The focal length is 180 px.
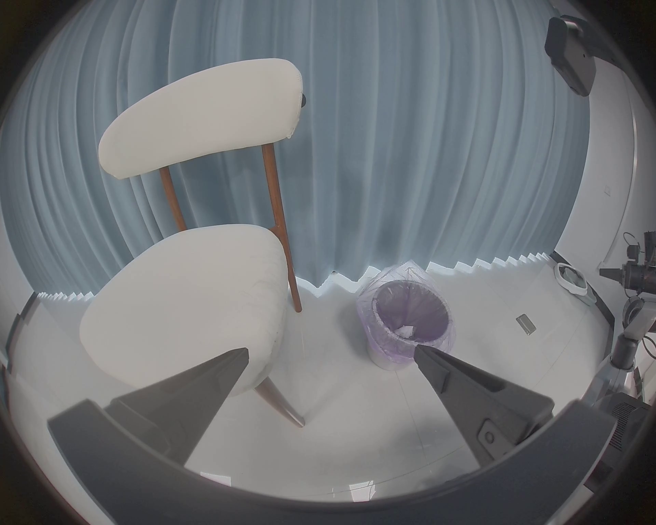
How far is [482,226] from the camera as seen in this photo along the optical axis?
2.514 ft

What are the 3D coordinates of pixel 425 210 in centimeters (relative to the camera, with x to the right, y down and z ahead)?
(44.4, -24.1, 72.9)

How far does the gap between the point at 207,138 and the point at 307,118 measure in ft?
0.885

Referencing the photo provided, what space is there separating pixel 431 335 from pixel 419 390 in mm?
209

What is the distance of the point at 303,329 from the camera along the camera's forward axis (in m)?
0.654

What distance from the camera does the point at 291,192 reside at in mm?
600

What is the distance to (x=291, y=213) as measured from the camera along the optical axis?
65.6cm

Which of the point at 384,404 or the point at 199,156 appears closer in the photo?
the point at 199,156

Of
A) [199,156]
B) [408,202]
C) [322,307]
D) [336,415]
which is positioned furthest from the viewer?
[322,307]

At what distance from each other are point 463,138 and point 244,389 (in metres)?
0.921

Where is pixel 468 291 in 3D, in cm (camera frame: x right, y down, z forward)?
(76.1, 15.3, 79.3)

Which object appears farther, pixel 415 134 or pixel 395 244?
pixel 395 244

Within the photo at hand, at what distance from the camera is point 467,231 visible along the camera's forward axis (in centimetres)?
76.3

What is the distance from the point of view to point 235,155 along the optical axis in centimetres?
44.9

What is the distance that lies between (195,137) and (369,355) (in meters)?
0.788

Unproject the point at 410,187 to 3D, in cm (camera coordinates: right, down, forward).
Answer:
(31.4, -28.7, 60.5)

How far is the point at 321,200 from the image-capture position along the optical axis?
582mm

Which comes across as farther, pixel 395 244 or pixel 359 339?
pixel 395 244

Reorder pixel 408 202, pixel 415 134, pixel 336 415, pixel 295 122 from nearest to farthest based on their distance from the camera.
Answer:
pixel 295 122 < pixel 336 415 < pixel 415 134 < pixel 408 202

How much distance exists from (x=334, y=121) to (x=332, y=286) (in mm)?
676

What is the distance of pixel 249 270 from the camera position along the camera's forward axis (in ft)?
0.807

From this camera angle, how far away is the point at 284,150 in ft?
1.663

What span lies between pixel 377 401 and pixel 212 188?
86.5cm
